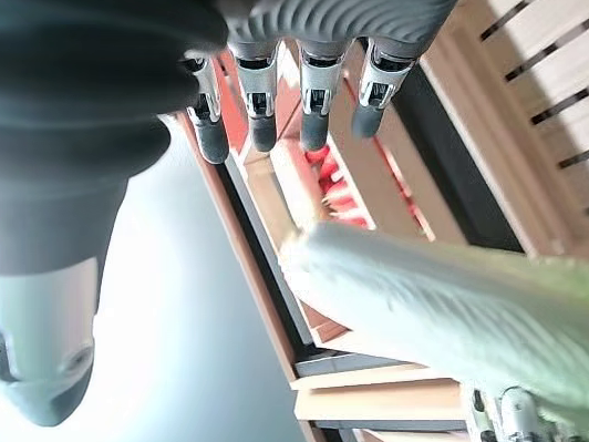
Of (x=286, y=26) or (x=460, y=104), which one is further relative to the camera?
(x=460, y=104)

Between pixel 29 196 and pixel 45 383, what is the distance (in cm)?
3.8

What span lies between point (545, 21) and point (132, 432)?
3.997 ft

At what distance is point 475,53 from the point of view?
0.569 meters

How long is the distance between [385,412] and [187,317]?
0.557m

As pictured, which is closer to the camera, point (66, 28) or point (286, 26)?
point (66, 28)

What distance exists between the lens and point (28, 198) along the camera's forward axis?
0.048 meters

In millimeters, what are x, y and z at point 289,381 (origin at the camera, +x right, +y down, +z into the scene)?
(-13, 365, 789)

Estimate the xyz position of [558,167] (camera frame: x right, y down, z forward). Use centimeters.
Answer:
(39.9, -8.0, 54.6)

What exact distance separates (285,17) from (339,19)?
0.040ft

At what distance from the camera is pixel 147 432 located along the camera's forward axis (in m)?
0.908

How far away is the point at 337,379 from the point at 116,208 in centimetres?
72.9

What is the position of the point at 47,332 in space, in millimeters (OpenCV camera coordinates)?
(-43, 19, 60)

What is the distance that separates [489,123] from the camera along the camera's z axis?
0.533 metres

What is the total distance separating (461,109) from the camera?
506 millimetres

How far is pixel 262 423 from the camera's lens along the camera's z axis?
0.852 meters

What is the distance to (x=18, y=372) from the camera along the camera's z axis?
0.061m

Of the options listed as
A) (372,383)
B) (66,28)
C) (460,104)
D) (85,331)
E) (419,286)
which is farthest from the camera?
(372,383)

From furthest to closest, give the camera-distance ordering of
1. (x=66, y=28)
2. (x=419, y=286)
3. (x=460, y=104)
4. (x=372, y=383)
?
(x=372, y=383)
(x=460, y=104)
(x=419, y=286)
(x=66, y=28)

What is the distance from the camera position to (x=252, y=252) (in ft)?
2.818

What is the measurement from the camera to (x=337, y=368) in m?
0.725

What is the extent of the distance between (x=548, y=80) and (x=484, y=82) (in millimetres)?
84
